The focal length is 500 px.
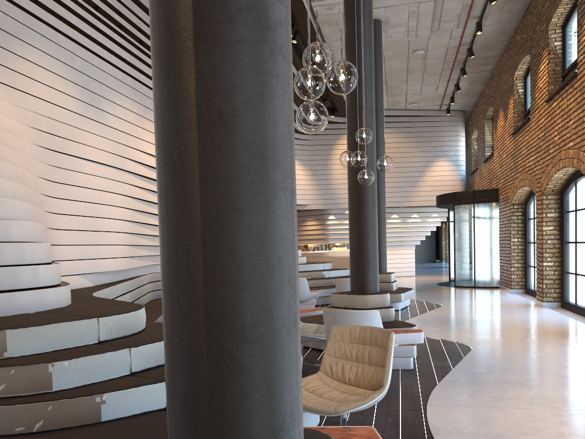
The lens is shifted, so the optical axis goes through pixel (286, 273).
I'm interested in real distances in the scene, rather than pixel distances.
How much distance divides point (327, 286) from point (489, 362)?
655cm

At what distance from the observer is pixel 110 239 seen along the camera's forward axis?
22.6 ft

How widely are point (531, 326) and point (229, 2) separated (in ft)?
25.6

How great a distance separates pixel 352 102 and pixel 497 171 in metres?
9.14

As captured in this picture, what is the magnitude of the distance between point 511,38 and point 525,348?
911 cm

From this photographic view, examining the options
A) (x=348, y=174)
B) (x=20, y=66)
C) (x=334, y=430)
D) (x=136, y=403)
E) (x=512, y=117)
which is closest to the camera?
(x=334, y=430)

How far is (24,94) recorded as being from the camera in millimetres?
5332

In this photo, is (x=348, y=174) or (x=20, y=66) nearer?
(x=20, y=66)

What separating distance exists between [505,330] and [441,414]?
4.13 meters

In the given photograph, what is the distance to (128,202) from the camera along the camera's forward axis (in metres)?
7.48

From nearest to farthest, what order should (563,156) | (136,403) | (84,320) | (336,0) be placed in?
(136,403)
(84,320)
(563,156)
(336,0)

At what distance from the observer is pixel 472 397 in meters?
4.30

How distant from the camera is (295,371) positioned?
4.36 ft

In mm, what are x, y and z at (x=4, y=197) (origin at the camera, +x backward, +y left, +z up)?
(-4182, 2344, 635)

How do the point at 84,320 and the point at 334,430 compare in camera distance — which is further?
the point at 84,320

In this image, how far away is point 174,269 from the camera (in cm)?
125

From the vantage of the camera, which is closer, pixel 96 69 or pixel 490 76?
pixel 96 69

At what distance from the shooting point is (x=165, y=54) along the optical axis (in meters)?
1.23

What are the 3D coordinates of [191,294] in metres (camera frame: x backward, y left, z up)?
(-1.23, 0.23, -0.05)

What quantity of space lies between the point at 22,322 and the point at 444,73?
14.2 meters

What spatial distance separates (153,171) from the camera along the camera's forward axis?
27.2 ft

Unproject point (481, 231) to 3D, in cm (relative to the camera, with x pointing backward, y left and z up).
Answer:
(-1414, -548, 119)

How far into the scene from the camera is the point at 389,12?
1020cm
